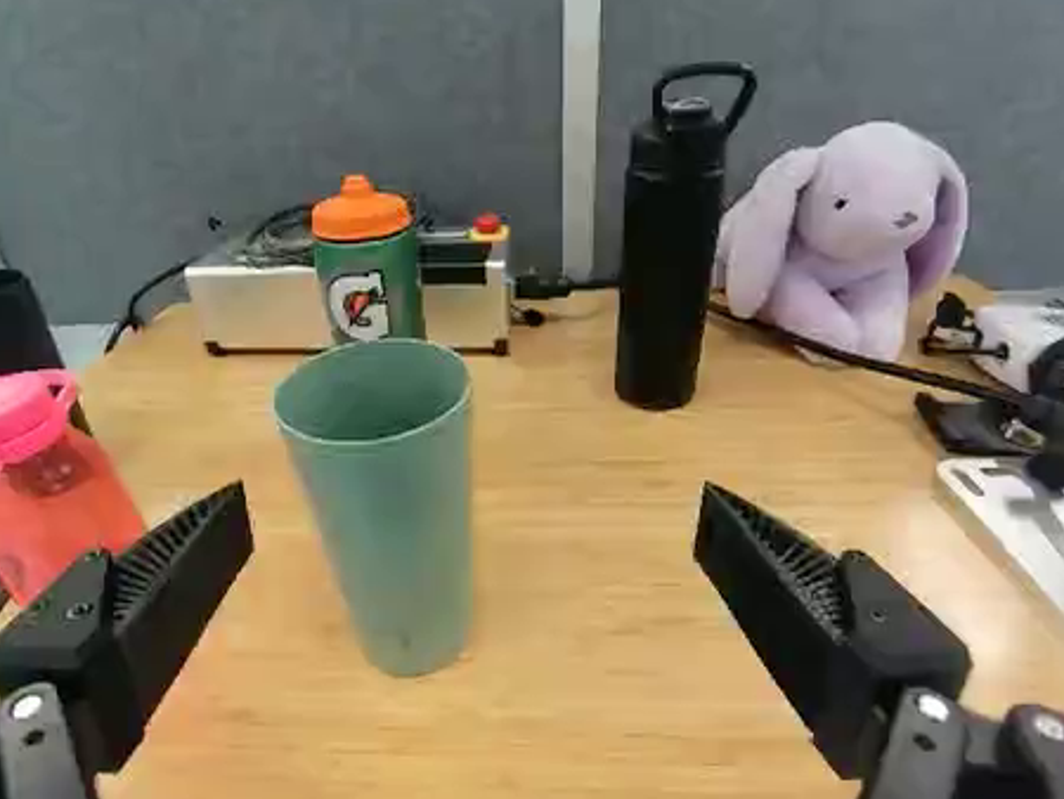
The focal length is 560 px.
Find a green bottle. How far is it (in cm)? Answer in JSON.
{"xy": [370, 284], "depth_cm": 38.6}
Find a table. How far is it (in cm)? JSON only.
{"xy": [618, 733], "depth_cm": 26.8}
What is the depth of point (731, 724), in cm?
26.9
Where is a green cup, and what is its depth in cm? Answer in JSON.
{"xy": [379, 535], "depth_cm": 24.0}
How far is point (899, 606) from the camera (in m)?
0.115
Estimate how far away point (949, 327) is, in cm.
52.6
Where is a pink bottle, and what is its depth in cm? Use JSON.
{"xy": [55, 499], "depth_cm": 26.3}
